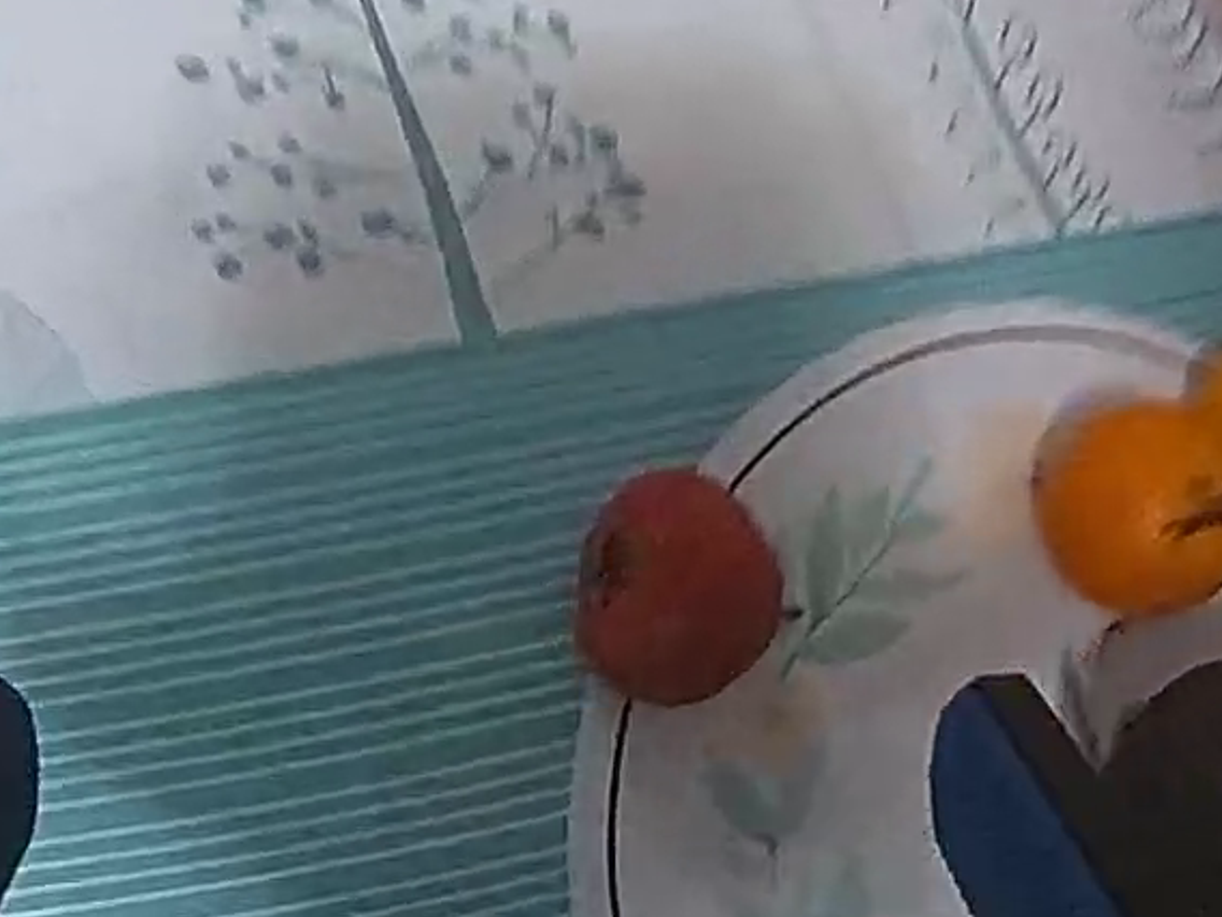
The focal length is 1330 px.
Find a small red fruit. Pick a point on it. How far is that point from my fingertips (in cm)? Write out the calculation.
Where the fingertips would meet: at (464, 685), depth ≈ 13.1 cm
Small red fruit: at (685, 588), depth ≈ 19.1 cm
Forward = object depth - fingertip depth = 19.1 - 13.1 = 6.0 cm
Right of the fingertips ≈ 3.2 cm
Down from the fingertips ≈ 0.2 cm
Distance = √(forward² + right² + down²) = √(6.0² + 3.2² + 0.2²) = 6.8 cm
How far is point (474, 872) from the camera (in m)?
0.197
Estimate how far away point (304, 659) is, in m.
0.209
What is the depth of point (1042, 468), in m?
0.237
